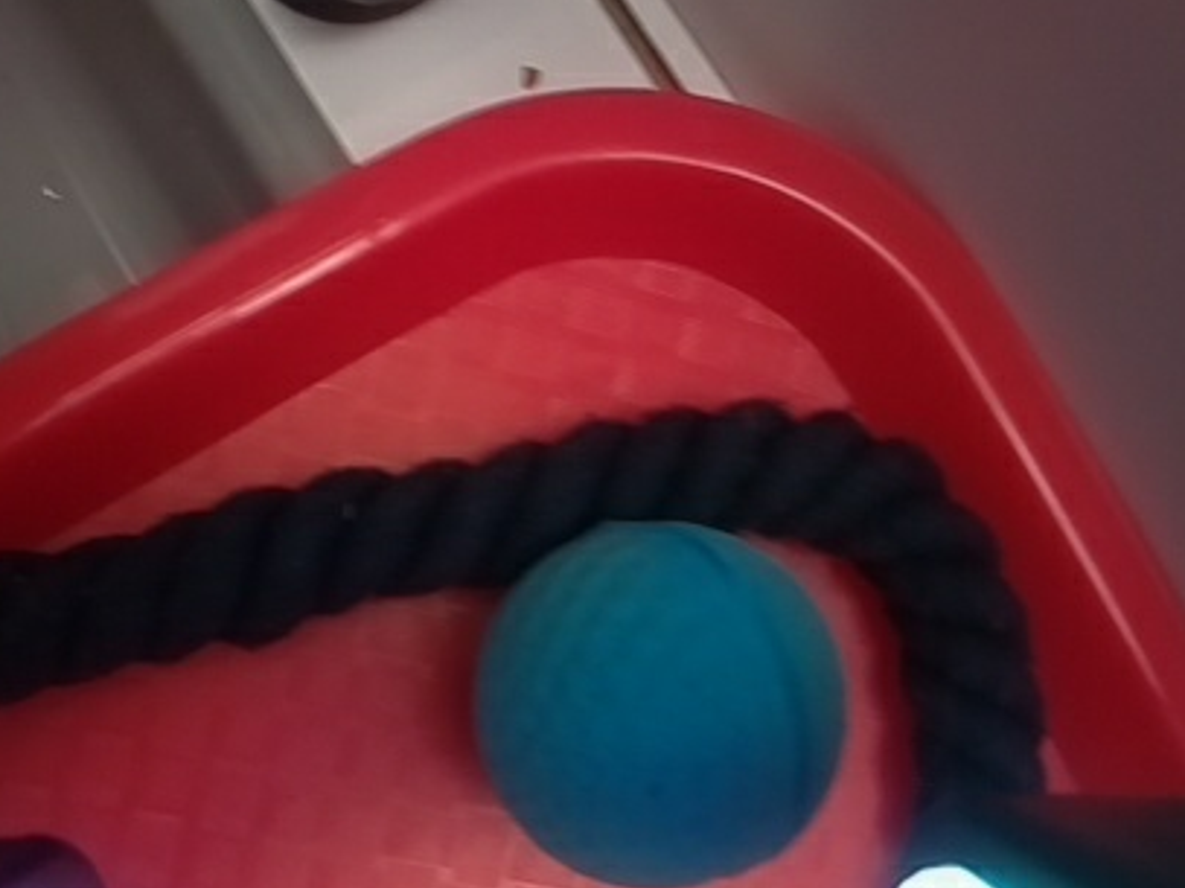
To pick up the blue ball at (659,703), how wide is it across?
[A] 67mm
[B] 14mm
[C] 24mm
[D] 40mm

D

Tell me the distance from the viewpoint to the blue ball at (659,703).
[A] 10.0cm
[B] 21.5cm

A

